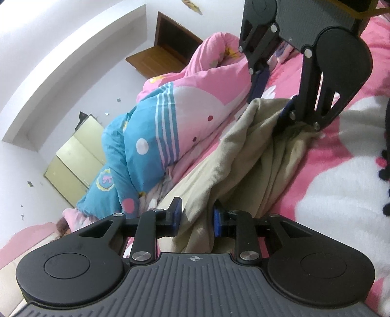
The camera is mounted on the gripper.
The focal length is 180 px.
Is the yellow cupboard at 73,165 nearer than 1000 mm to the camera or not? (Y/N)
N

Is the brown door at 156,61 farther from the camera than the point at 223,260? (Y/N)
Y

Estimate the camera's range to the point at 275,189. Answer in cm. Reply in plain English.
The range from the camera to the point at 275,189 is 15.7 cm.

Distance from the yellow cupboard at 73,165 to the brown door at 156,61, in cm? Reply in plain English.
Taking depth into account, the brown door at 156,61 and the yellow cupboard at 73,165 are 192.8 cm apart.

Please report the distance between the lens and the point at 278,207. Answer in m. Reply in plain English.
Seen from the camera, the point at 278,207 lies at a depth of 0.149 m.

